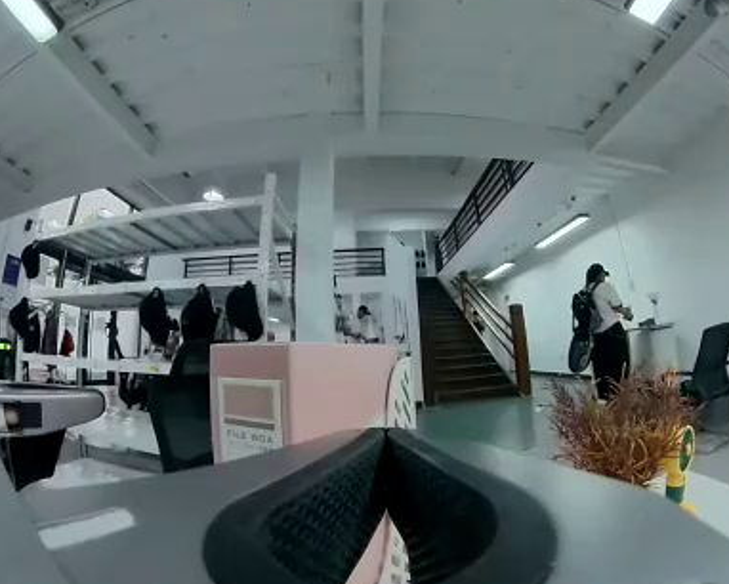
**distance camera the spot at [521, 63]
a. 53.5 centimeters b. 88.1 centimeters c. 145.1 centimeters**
c

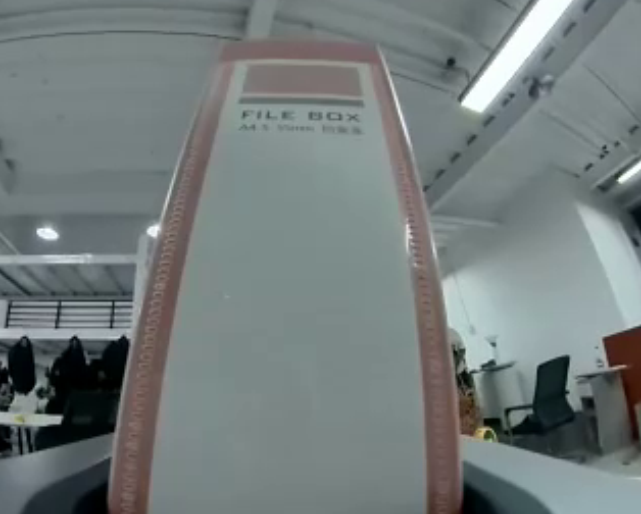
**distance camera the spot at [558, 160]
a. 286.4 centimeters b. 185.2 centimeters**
a

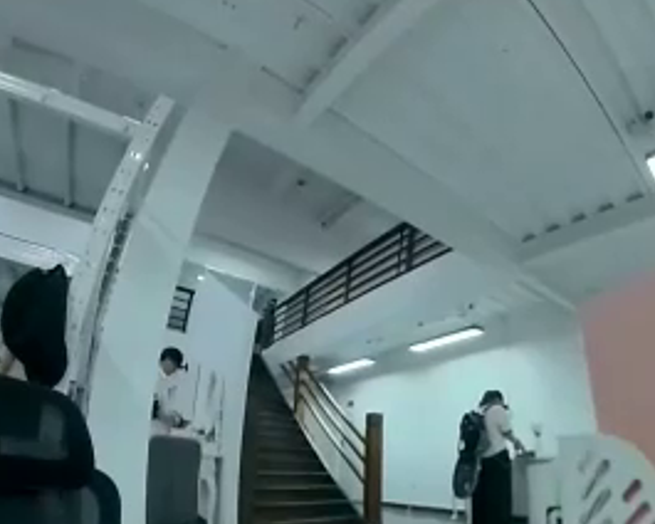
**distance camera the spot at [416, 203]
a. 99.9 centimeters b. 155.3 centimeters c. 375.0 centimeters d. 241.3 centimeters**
d

